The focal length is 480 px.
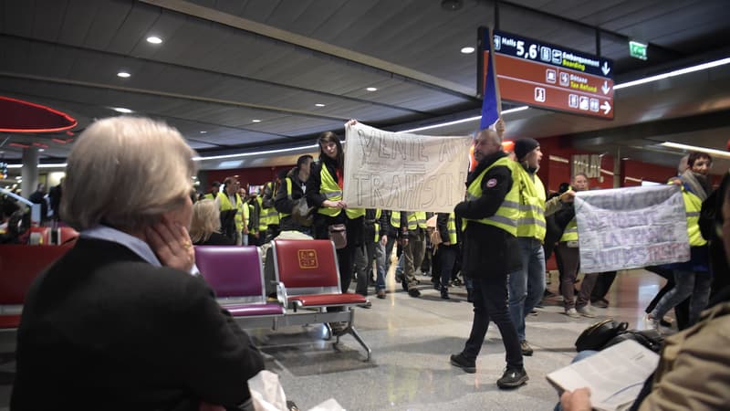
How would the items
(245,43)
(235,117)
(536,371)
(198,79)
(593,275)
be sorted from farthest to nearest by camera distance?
1. (235,117)
2. (198,79)
3. (245,43)
4. (593,275)
5. (536,371)

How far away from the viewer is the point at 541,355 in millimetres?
3980

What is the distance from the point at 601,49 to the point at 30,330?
7.93 m

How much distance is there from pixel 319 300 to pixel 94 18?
16.5ft

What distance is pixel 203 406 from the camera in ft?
2.96

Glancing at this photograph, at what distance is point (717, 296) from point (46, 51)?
8.94 metres

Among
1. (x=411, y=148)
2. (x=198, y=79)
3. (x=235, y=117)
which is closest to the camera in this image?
(x=411, y=148)

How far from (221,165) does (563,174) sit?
13476mm

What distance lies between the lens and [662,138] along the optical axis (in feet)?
32.0

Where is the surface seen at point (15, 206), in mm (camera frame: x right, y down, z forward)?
(-3320, 13, 4531)

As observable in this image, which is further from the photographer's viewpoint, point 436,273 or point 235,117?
point 235,117

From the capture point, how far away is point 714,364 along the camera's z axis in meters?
0.90

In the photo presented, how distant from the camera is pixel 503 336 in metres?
3.26

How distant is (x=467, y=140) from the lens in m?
4.38

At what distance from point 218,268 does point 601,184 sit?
10.2 metres

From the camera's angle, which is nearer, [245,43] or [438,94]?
[245,43]

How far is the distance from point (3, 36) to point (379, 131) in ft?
19.8

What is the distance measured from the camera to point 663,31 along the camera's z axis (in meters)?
6.38

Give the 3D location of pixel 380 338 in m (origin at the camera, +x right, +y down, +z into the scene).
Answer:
(0.15, 1.23, 4.41)

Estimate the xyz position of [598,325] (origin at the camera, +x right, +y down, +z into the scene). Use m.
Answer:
(0.97, 0.50, 1.98)

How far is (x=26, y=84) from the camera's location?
9.50 m

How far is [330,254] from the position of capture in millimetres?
4223
